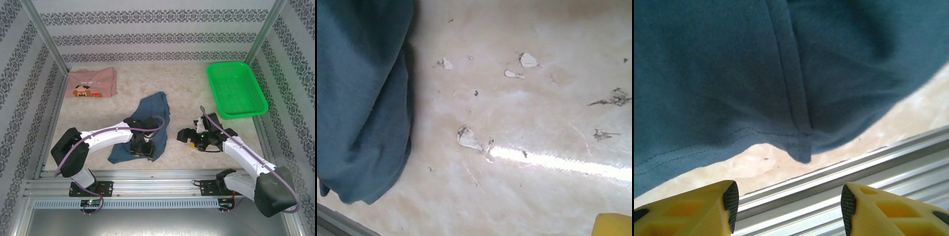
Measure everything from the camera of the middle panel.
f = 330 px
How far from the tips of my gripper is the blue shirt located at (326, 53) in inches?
4.2 inches
